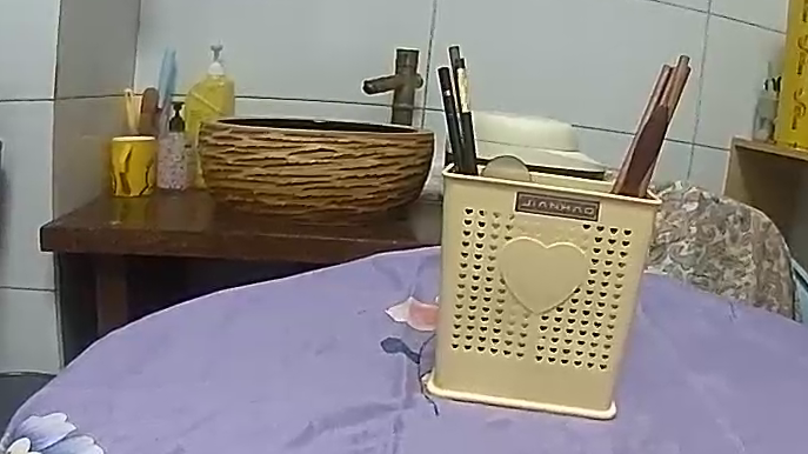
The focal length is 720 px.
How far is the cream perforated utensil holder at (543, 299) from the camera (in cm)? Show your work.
Real size ≈ 12.8 cm
Opposite edges: (441, 280), (635, 305)
Apparent size = sqrt((635 - 441)^2 + (305 - 280)^2) = 196 px
Distance from the camera = focal length * real size / apparent size = 720 * 12.8 / 196 = 47.0 cm
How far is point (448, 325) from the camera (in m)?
0.482
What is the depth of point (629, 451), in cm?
44.0
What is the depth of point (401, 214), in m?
1.159
